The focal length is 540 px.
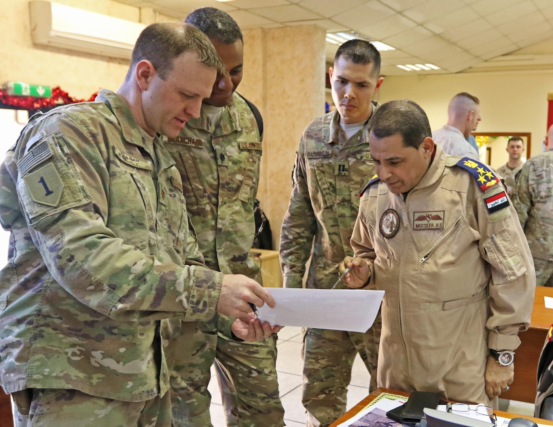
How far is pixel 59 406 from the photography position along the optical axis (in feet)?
4.25

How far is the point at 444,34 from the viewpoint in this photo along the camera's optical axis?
7.43m

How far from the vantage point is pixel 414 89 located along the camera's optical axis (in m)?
11.1

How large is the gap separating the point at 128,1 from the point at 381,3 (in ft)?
8.54

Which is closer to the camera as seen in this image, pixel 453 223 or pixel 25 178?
pixel 25 178

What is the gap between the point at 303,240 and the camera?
271 centimetres

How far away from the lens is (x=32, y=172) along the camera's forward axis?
4.08 feet

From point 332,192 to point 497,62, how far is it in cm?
884

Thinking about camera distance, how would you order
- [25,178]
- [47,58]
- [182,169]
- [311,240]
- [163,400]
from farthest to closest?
[47,58]
[311,240]
[182,169]
[163,400]
[25,178]

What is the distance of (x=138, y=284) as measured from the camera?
4.17ft

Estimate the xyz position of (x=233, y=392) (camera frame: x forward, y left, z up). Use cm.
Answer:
(230, 19, -77)

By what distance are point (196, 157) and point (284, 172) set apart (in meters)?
4.20

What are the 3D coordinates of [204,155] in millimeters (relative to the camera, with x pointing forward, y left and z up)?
(2146, 290, 234)

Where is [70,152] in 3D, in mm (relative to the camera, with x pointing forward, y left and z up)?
(1285, 494, 147)

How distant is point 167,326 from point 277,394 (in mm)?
752

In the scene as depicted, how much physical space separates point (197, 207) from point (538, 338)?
183 cm

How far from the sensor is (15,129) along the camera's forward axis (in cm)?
431

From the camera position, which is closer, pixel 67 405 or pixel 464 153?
pixel 67 405

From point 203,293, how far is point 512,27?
8022 mm

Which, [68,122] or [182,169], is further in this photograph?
[182,169]

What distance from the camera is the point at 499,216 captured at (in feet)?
5.70

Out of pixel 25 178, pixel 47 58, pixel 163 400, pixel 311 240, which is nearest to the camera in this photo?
pixel 25 178

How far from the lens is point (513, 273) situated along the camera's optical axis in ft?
5.61
